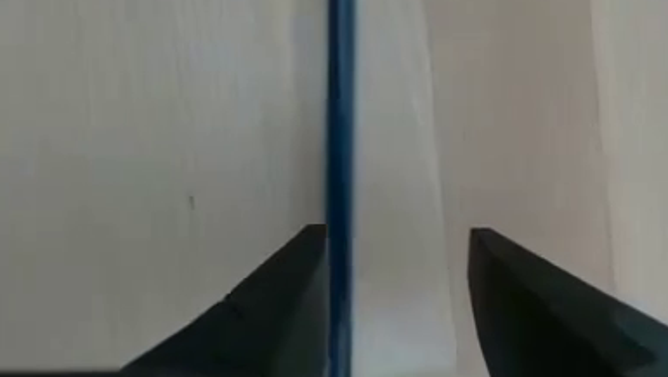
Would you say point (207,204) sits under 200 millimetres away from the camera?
Yes

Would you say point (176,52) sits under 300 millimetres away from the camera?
Yes

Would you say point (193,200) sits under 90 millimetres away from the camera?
No

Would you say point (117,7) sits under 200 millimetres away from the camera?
Yes

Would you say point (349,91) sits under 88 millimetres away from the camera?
No

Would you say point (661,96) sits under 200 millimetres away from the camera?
Yes

